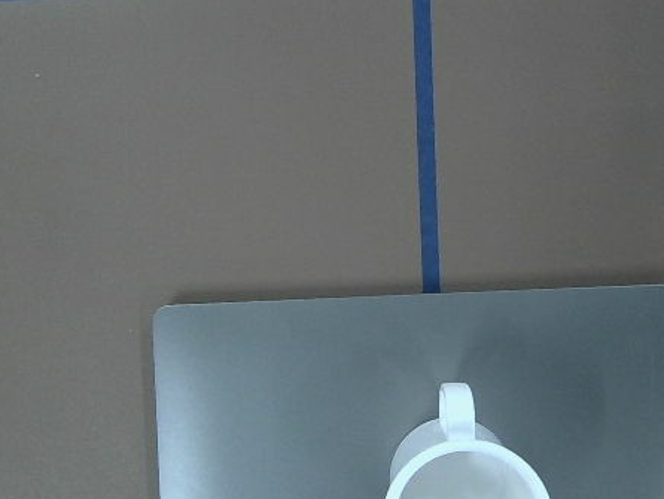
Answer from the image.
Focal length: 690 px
Range to the point at [548, 246]?
Answer: ~38.3 centimeters
Where along the depth axis is the point at [368, 462], counting from the camera?
Answer: ~38.5 centimeters
Taking depth into account, what's the distance between the point at [466, 113] and the point at [486, 103]?
Answer: ~1.2 centimeters
Work out how far the point at [587, 471] is from the camera's viewpoint.
Answer: ~37.8 centimeters
In this picture, how far from the camera is the point at [486, 103]?
Answer: ~38.5 centimeters
Work out how far the point at [466, 113] is from the camera's viewpoint.
Answer: ~38.6 centimeters
What's the depth to the point at [255, 81]?
Answer: ~39.2 centimeters
Tell me how far into the scene the point at [334, 271] sits, measured from the camera.
Answer: ~39.1 centimeters
